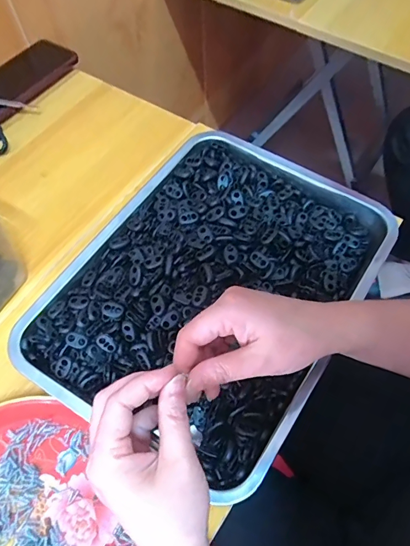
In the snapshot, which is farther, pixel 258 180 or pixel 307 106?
pixel 307 106

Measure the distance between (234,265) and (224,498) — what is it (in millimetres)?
209

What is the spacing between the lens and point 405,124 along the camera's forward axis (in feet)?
2.601

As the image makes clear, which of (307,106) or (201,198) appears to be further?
(307,106)

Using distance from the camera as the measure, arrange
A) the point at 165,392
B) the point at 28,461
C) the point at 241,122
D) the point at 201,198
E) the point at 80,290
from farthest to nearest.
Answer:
the point at 241,122 → the point at 201,198 → the point at 80,290 → the point at 28,461 → the point at 165,392

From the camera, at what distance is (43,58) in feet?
2.377

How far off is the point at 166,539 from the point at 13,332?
0.259 meters

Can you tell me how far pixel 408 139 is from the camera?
800mm

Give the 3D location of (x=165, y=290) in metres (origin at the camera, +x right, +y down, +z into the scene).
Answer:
(-0.037, 0.018, 0.382)

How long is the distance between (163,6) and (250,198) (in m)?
0.762

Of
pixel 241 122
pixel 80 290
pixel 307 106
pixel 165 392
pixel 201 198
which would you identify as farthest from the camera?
pixel 241 122

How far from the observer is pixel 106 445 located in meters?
0.219

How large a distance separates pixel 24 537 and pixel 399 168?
891mm

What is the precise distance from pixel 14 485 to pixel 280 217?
1.234ft

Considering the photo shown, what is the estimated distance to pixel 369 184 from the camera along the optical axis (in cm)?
126.0

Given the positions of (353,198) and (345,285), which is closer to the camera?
(345,285)

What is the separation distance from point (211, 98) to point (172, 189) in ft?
3.435

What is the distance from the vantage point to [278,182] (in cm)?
49.2

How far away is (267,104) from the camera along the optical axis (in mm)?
1360

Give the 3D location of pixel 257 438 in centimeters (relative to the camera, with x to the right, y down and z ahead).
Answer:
(4.5, 14.2, 32.4)

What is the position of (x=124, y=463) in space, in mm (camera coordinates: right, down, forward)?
(-45, 108, 217)

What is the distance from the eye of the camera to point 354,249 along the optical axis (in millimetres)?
457

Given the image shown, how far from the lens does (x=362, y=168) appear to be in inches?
48.00
